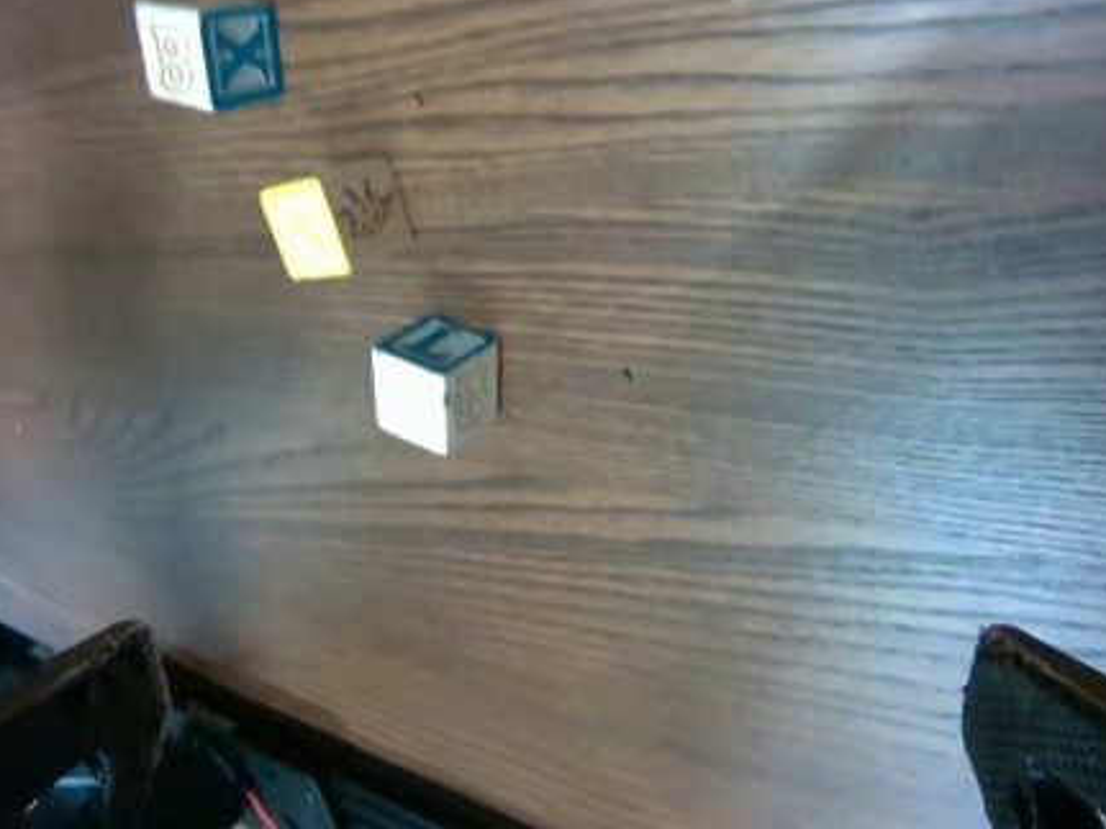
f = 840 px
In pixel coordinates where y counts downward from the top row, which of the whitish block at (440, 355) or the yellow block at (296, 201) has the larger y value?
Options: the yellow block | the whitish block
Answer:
the whitish block
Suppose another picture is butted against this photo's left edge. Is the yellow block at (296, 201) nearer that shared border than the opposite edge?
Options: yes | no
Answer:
yes
